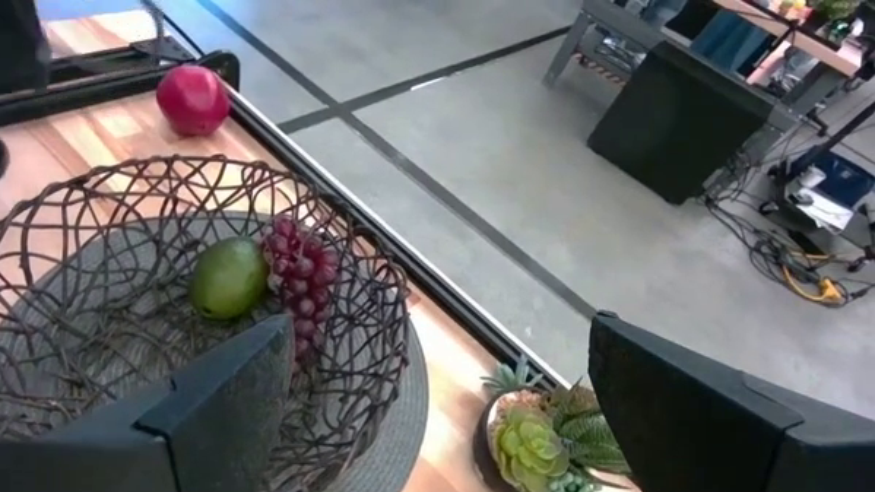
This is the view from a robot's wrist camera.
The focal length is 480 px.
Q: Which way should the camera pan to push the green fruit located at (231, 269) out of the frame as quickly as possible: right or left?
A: right
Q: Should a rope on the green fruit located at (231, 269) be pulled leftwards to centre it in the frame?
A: no
